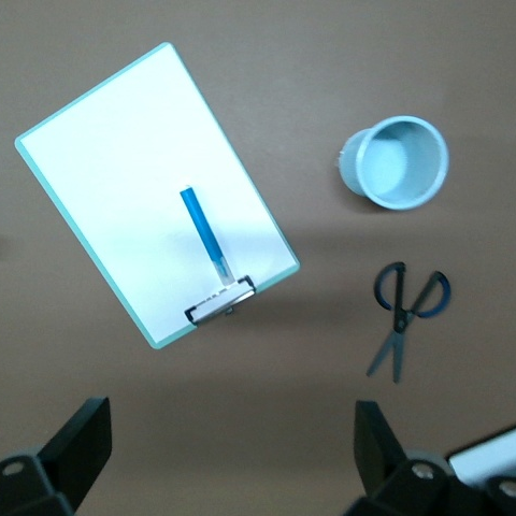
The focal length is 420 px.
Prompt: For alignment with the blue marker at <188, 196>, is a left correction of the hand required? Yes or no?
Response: yes

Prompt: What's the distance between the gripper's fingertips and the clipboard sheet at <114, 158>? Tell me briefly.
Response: Around 416 mm, I'd say.

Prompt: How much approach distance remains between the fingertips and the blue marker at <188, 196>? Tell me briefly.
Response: About 341 mm.

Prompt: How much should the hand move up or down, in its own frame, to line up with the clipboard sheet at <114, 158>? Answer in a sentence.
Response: Go 141 mm up.

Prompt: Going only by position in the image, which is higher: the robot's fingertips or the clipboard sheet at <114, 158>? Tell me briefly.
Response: In the image, the clipboard sheet at <114, 158> appears higher than the robot's fingertips.

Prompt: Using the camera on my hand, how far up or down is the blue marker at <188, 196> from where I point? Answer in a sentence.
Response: Go 96 mm up.

